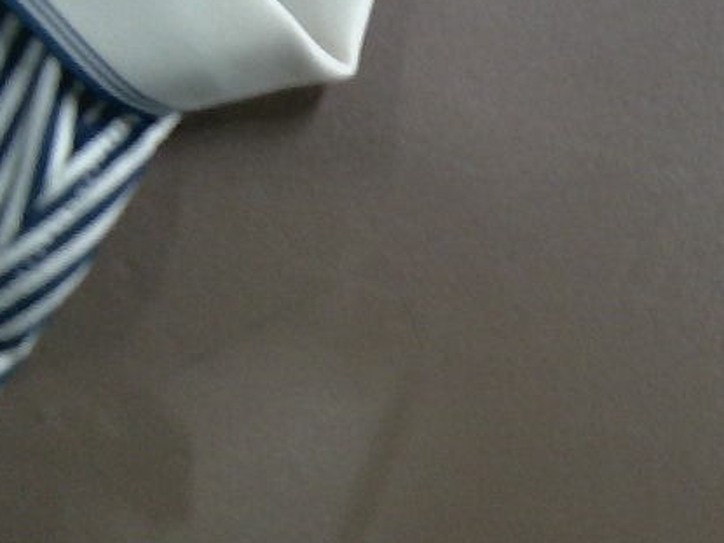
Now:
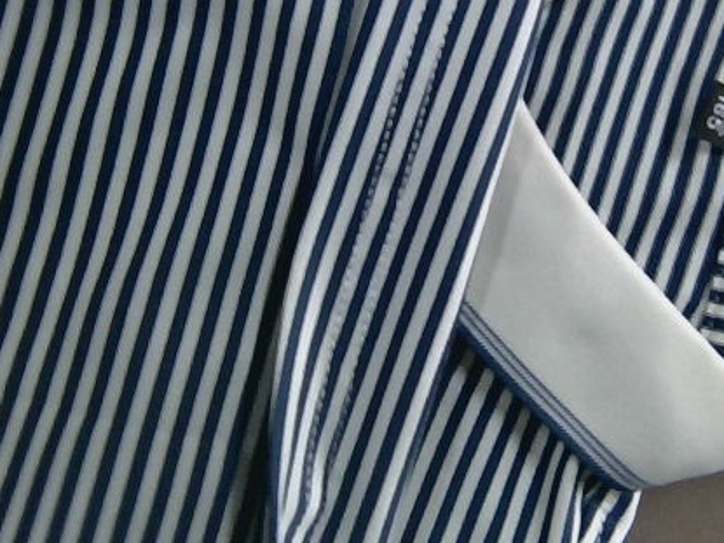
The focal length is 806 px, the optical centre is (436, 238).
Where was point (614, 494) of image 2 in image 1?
[125, 123]
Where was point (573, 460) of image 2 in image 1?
[53, 64]
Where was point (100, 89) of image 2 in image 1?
out of view
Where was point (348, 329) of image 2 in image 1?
out of view
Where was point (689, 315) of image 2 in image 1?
out of view
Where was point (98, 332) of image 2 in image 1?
out of view
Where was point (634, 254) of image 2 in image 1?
out of view
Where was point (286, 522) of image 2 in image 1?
out of view
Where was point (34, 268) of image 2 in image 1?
out of view
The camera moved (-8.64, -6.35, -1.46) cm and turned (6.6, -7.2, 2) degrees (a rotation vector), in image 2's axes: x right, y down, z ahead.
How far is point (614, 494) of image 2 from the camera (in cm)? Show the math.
In image 1: (125, 123)
Lens distortion: small
With the camera's turn undone = (125, 123) rotated by (-6.6, 7.2, -2) degrees = (237, 228)
Disparity in x = 237 - 614 = -377 px
Pixels from centre = 237 - 436 = -199 px
Depth = (focal length * move right - pixels from centre * move ahead) / disparity = (806 * (-8.64) - (-199) * (-1.46)) / (-377) = (-6963.84 - 290.54) / (-377) = -7254.38 / (-377) = 19.2 cm
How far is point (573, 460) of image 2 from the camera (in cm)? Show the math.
In image 1: (53, 64)
Lens distortion: small
With the camera's turn undone = (53, 64) rotated by (-6.6, 7.2, -2) degrees = (172, 176)
Disparity in x = 172 - 573 = -401 px
Pixels from centre = 172 - 436 = -264 px
Depth = (focal length * move right - pixels from centre * move ahead) / disparity = (806 * (-8.64) - (-264) * (-1.46)) / (-401) = (-6963.84 - 385.44) / (-401) = -7349.28 / (-401) = 18.3 cm
